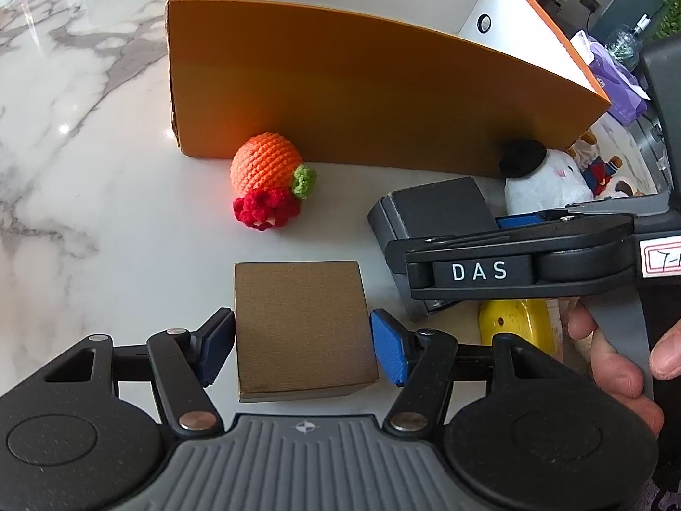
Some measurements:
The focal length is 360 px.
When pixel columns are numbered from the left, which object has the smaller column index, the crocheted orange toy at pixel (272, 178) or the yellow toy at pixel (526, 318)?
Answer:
the crocheted orange toy
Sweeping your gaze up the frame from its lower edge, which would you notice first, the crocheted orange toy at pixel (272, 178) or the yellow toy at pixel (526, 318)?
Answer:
the yellow toy
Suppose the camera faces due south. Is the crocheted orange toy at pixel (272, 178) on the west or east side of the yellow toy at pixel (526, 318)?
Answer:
east
